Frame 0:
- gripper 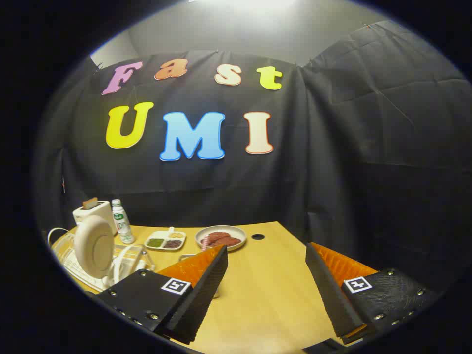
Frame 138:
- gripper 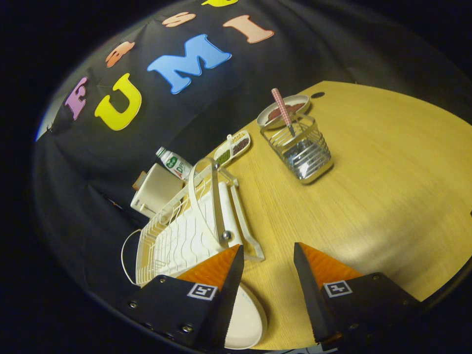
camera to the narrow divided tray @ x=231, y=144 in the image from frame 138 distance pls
569 millimeters.
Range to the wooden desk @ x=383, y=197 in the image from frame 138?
About 142 millimeters from the camera.
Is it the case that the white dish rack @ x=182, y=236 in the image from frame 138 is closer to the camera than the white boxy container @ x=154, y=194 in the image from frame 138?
Yes
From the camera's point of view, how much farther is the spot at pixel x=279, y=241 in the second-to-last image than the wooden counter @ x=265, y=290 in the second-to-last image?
Looks like 212 millimeters.
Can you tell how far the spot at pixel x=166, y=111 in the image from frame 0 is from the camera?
I'd say 672 millimeters.
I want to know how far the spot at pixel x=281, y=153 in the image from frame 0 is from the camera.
It's about 811 millimeters away.
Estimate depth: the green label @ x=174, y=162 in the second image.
It's about 496 millimeters away.
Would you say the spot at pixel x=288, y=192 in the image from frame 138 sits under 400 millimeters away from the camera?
Yes
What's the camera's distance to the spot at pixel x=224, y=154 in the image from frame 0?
The camera is 741 millimeters from the spot at pixel x=224, y=154 in the image from frame 0.
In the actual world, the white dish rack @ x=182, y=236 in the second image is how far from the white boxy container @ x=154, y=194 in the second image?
approx 182 millimeters
